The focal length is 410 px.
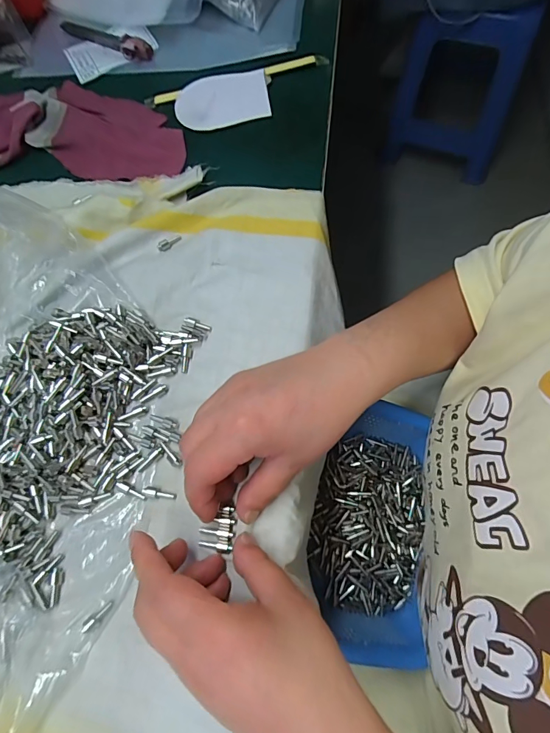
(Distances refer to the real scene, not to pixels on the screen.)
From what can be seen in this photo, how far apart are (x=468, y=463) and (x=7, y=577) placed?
0.30 meters

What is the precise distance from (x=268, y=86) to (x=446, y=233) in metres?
1.48

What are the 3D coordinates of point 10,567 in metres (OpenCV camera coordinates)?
(-0.174, 0.132, 0.266)

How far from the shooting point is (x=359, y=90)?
139.1 cm

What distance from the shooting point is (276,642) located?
0.19 metres

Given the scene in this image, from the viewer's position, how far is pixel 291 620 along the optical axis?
20.4 cm

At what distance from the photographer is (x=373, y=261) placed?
1850mm

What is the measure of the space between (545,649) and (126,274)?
0.36 meters

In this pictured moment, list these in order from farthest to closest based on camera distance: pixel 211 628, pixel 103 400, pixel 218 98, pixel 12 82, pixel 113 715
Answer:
pixel 12 82 > pixel 218 98 > pixel 103 400 > pixel 113 715 > pixel 211 628

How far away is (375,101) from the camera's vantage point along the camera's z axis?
1449 mm

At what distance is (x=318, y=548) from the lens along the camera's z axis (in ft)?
1.29

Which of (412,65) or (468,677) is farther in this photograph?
(412,65)

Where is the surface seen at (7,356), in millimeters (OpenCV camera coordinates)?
(-216, -8, 328)

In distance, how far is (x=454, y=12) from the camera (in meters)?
0.97

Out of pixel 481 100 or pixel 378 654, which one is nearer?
pixel 378 654

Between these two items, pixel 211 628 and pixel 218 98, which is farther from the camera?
pixel 218 98

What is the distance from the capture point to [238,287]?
341 mm

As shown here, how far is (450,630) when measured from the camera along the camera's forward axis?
227 millimetres

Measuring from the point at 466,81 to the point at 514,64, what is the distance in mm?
116

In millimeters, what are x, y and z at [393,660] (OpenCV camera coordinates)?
(95, 236, 326)

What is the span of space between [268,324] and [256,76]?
0.976ft

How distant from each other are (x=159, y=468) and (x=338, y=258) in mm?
1670

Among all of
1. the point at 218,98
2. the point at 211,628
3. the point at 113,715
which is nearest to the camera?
the point at 211,628
